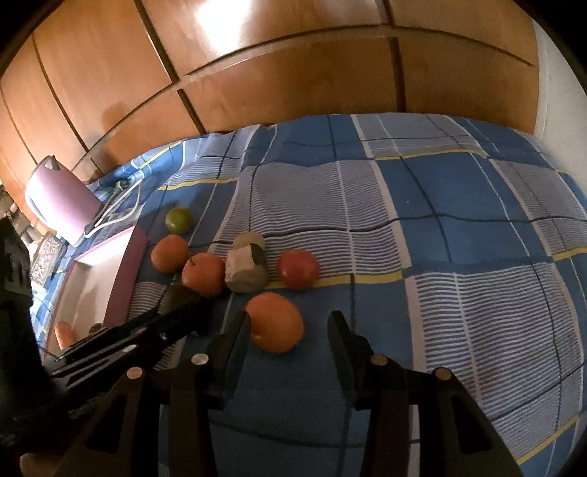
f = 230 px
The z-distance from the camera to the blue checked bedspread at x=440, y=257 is 13.7 centimeters.
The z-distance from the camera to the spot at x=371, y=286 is 14.5 centimeters.
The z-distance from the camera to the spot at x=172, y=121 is 36.4 centimeters.
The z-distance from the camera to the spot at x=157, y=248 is 19.5 centimeters.
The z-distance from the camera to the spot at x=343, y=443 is 8.9 centimeters.
